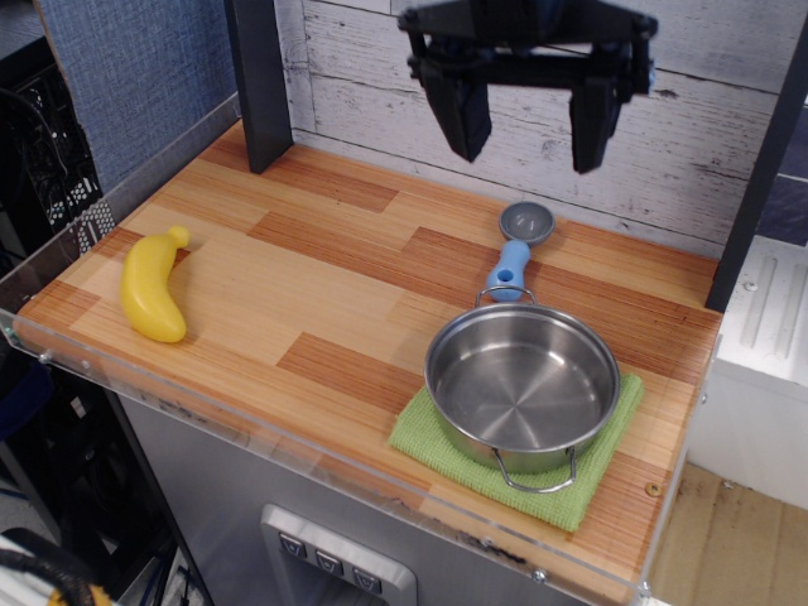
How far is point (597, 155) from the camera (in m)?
0.317
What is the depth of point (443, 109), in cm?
32.9
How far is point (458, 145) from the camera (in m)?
0.346
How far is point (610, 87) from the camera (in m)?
0.287
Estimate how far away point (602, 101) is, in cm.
29.2
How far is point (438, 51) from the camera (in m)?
0.316
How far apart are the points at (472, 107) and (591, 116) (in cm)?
5.9
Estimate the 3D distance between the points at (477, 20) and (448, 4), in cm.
3.1
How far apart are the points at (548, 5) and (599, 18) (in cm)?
2.0
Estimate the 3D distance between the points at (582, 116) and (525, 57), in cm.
3.4
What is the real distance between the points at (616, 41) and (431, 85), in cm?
7.9
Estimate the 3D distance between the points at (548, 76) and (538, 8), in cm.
3.5
